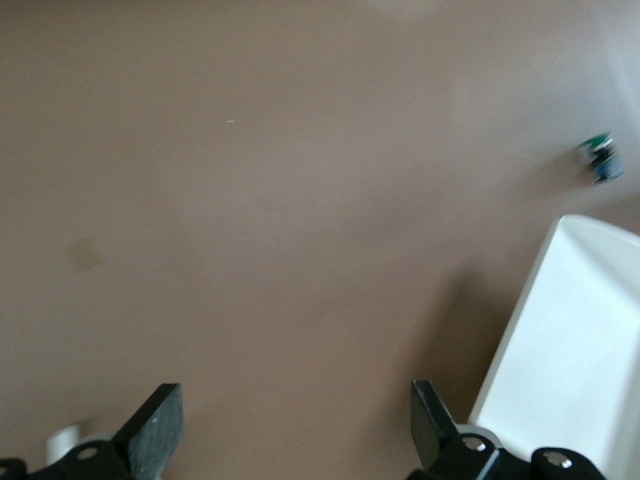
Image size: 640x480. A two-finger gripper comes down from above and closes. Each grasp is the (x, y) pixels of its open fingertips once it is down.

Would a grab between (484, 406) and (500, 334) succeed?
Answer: No

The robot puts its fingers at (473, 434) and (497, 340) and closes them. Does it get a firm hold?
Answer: Yes

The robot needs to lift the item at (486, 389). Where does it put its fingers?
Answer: [[463, 376], [506, 401]]

